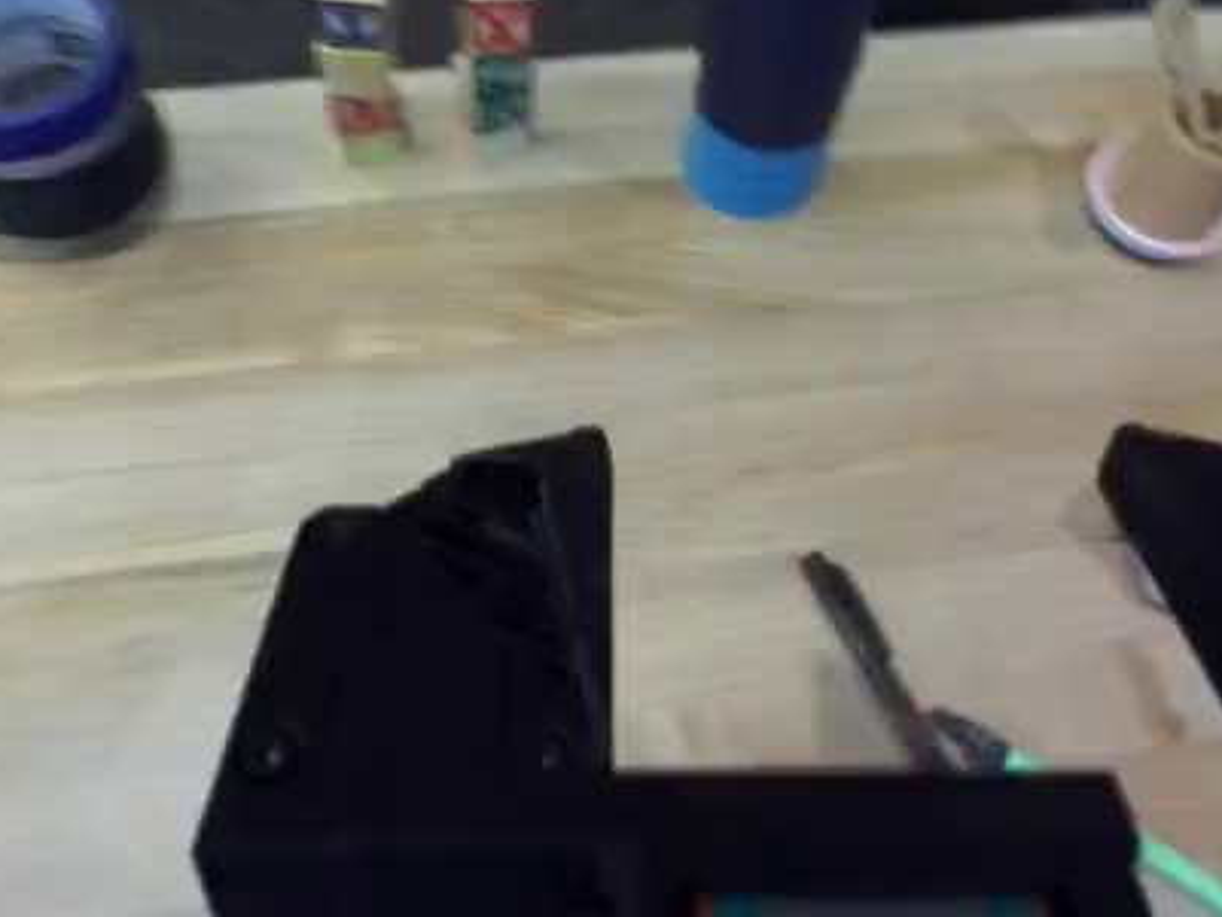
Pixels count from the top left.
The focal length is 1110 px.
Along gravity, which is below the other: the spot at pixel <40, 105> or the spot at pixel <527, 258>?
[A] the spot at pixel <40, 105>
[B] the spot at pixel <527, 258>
[B] the spot at pixel <527, 258>
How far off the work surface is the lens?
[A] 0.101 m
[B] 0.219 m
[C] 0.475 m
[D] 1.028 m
[C] 0.475 m
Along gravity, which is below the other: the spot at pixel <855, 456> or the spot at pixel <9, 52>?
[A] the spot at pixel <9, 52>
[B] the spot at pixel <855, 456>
[B] the spot at pixel <855, 456>
